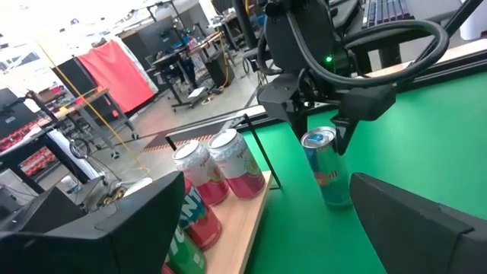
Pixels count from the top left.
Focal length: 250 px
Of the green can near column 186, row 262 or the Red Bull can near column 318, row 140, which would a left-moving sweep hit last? The green can
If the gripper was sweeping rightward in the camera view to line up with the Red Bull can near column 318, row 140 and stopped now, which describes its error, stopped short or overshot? Stopped short
